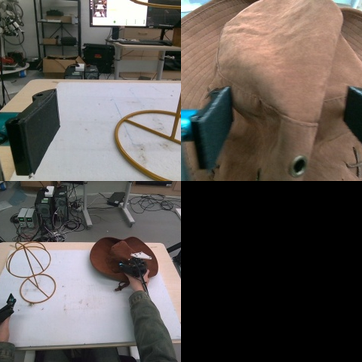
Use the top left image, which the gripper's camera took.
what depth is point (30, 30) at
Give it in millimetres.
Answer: 3111 mm
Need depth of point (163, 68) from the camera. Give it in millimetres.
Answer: 2772 mm
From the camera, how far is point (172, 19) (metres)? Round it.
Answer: 1.77 m
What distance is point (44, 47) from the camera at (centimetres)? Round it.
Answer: 312 cm
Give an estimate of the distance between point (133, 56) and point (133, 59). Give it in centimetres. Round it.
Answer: 5 cm
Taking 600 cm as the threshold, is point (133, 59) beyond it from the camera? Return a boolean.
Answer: false
